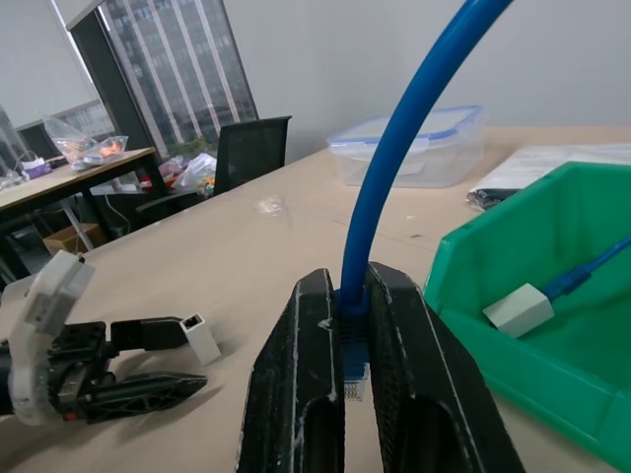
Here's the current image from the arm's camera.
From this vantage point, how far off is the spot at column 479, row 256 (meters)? 0.228 meters
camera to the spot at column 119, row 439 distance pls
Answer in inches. 9.8 inches
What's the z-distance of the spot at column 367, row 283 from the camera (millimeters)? 86 millimeters
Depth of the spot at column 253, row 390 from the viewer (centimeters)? 6.3 centimeters
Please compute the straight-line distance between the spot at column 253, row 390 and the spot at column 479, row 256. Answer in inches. 7.8 inches
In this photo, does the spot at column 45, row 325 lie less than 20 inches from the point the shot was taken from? yes
